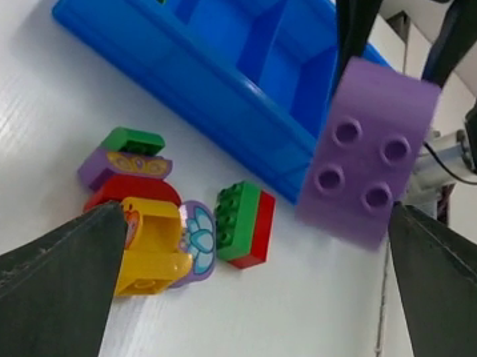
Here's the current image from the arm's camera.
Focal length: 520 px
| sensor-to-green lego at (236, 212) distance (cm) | 44.1 |
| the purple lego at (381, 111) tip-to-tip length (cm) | 5.8 |
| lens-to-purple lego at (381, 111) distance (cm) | 16.5 |
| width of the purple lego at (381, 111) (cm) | 3.0 |
